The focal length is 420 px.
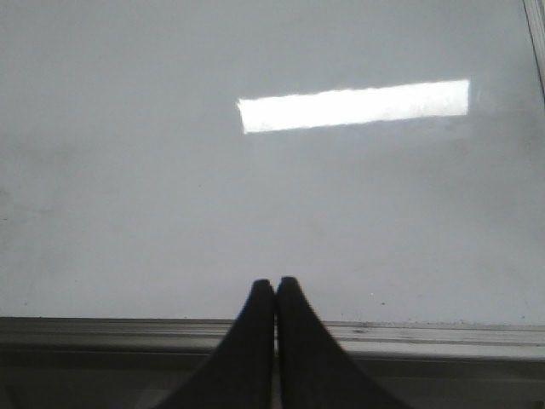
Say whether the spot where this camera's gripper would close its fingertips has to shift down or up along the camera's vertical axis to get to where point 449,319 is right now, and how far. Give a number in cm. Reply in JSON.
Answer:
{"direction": "down", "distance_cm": 4.2}

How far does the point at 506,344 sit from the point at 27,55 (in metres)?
0.404

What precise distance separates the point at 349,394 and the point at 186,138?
26.5cm

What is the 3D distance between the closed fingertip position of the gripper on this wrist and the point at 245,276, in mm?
158

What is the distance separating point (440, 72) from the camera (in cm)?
29.4

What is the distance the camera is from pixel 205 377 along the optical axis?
70 millimetres

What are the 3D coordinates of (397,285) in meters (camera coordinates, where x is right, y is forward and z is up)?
(0.075, 0.259, -0.055)

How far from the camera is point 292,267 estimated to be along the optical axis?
0.270 m

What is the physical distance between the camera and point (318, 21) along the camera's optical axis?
317 millimetres

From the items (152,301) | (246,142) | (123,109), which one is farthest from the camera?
(123,109)

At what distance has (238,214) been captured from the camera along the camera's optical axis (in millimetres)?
285

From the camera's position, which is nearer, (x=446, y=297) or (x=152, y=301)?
(x=446, y=297)

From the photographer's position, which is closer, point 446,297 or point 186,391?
point 186,391

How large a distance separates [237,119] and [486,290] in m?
0.198

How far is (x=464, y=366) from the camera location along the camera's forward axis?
0.794ft

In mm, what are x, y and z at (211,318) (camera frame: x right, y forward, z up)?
(-41, 268, -78)

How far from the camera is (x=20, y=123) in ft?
1.083

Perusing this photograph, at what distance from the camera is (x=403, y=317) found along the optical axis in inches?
9.96

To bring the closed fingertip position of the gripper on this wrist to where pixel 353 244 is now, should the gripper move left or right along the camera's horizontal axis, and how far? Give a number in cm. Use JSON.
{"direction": "right", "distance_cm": 5.0}

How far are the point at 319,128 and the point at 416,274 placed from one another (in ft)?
0.385

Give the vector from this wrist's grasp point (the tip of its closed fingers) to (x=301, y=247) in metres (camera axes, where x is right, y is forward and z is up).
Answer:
(0.016, 0.156, -0.002)

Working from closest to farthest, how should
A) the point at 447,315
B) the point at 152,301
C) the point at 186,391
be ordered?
the point at 186,391 < the point at 447,315 < the point at 152,301

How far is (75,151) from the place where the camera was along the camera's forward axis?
316 mm

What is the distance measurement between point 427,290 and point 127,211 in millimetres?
207

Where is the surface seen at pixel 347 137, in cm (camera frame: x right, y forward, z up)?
(5.0, 29.0, 4.0)

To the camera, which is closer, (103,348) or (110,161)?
(103,348)

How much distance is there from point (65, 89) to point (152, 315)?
192 millimetres
